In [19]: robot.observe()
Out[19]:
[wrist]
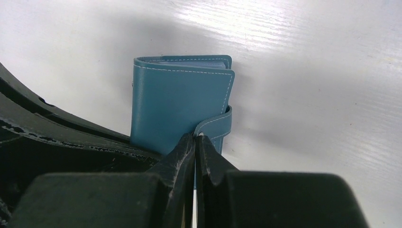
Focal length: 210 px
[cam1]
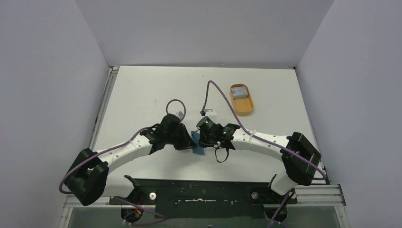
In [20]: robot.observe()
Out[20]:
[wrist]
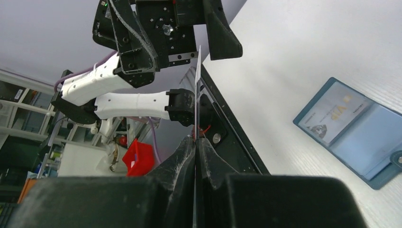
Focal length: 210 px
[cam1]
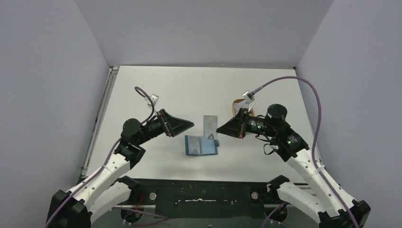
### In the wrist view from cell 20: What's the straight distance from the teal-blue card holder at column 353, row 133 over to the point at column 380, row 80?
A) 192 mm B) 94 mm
B)

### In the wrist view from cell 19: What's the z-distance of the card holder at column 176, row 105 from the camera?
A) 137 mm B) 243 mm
A)

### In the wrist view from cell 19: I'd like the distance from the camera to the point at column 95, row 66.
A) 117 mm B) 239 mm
B)

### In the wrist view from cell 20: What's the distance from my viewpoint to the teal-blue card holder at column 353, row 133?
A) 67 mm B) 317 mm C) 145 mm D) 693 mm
B)

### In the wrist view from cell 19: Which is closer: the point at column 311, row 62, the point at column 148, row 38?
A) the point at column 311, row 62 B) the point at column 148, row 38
A)

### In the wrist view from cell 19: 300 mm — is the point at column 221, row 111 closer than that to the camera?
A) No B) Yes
B)

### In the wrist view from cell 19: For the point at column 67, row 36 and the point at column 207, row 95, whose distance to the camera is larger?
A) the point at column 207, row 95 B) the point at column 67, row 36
B)

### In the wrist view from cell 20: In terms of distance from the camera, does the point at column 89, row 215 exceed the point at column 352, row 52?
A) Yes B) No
B)

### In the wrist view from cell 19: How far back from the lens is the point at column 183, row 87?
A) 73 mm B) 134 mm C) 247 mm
B)

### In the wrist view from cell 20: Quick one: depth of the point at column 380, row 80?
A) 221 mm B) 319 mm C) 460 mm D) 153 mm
B)

